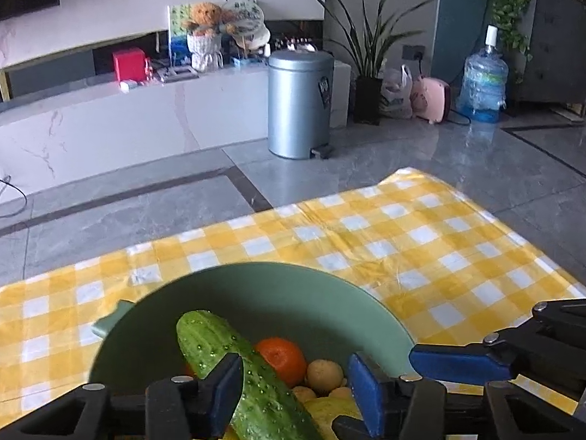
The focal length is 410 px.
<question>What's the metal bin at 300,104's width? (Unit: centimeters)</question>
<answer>24.7 centimeters.</answer>
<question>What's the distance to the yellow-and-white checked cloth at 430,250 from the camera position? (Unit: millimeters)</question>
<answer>447 millimeters.</answer>
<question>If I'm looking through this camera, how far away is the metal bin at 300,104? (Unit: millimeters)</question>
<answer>1423 millimeters.</answer>
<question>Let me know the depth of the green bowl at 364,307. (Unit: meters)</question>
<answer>0.274 meters.</answer>
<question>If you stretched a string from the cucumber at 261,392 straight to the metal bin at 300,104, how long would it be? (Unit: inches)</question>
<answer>54.5 inches.</answer>
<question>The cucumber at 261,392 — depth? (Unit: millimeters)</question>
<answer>206 millimeters.</answer>
